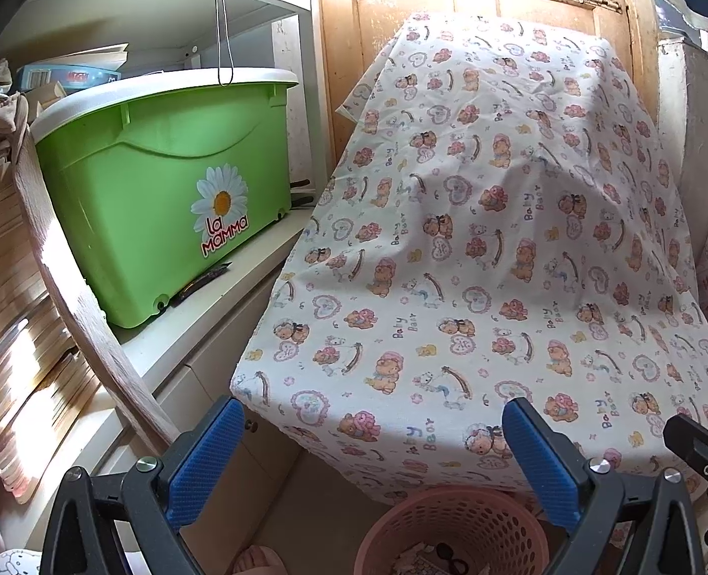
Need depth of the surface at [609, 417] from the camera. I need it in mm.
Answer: 173 mm
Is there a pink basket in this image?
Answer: yes
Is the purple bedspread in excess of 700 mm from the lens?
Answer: purple bedspread not visible
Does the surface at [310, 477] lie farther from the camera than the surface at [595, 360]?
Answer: yes
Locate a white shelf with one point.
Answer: [213, 321]
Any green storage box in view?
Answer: yes
